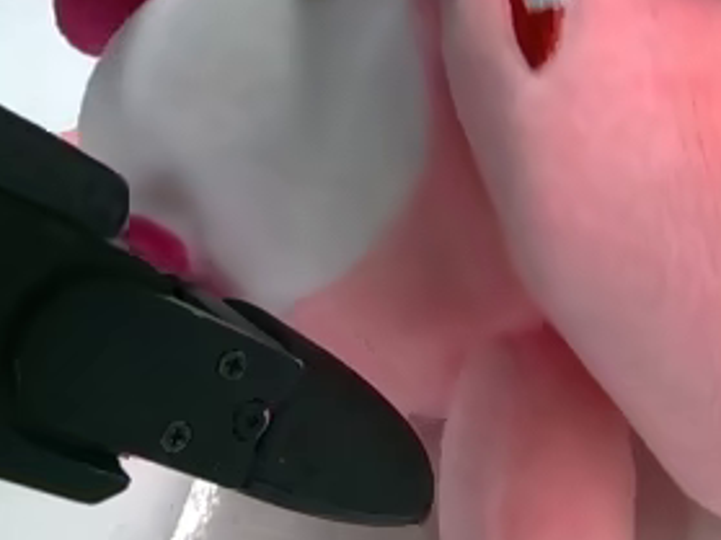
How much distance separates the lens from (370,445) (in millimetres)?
124

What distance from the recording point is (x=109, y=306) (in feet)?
0.324

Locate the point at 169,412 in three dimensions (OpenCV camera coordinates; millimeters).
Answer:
(-19, 14, 106)

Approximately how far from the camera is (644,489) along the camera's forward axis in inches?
6.79

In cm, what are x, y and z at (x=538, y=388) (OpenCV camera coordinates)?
(2.2, 1.5, 13.4)

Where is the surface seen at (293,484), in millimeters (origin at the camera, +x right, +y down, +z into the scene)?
(-8, 24, 118)

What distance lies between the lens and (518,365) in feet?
0.441

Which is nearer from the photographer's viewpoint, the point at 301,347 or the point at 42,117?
the point at 301,347

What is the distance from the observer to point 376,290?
137 mm

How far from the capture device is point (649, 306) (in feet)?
0.333

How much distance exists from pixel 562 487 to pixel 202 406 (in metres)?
0.049

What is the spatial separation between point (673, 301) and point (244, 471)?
0.048m

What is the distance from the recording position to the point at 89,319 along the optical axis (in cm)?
9.8

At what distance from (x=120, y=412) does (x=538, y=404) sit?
5.5 centimetres

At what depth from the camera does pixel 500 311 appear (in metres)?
0.135

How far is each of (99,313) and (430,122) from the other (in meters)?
0.048

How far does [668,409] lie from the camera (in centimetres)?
10.8

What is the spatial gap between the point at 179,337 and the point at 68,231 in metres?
0.016

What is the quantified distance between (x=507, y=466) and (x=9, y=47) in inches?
11.74
